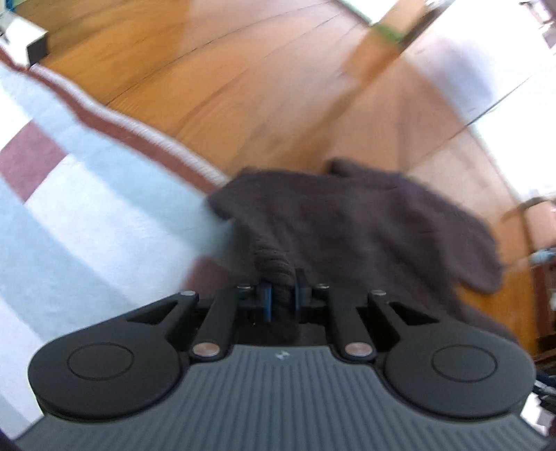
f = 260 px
which farther point (84, 302) or point (193, 121): Point (193, 121)
which farther point (89, 346) or point (120, 308): Point (120, 308)
which farther point (182, 13) or point (80, 261): Point (182, 13)
straight-line distance point (80, 261) to point (120, 308): 4.8 cm
distance point (84, 302) to point (193, 121): 20.3 cm
camera range to point (79, 91): 19.1 cm
point (89, 346) distance from point (182, 13): 50.1 cm
